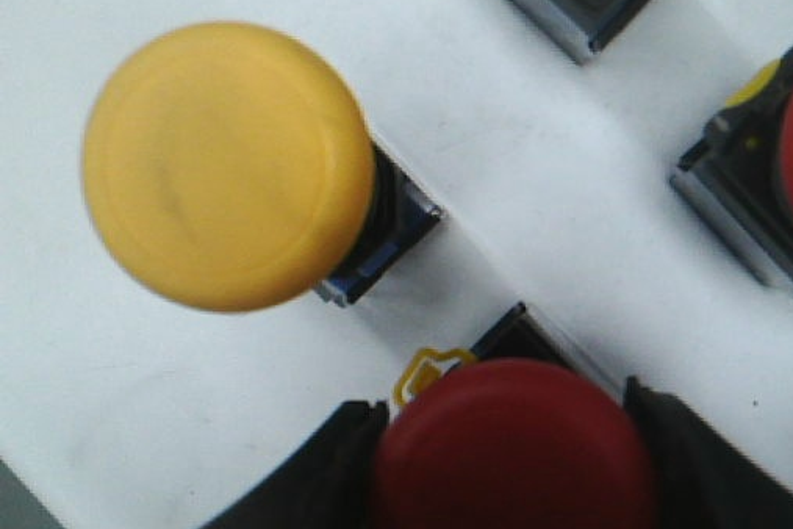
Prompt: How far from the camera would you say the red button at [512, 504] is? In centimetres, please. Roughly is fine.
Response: 10 cm

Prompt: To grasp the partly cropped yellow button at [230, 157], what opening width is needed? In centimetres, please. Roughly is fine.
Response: 4 cm

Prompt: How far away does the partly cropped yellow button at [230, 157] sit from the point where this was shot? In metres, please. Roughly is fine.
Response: 0.10 m

